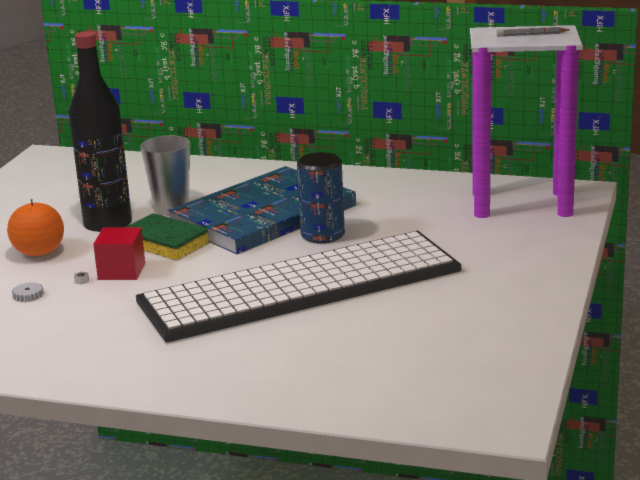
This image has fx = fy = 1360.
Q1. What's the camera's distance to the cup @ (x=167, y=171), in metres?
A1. around 2.10 m

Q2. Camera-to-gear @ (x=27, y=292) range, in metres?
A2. around 1.89 m

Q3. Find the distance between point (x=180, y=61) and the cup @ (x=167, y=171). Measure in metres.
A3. around 0.41 m

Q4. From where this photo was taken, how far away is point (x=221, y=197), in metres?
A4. around 2.13 m

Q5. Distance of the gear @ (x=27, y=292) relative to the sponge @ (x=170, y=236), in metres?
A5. around 0.23 m

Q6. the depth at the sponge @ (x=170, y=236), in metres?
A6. around 2.00 m

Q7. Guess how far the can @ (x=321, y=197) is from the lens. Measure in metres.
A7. around 1.98 m

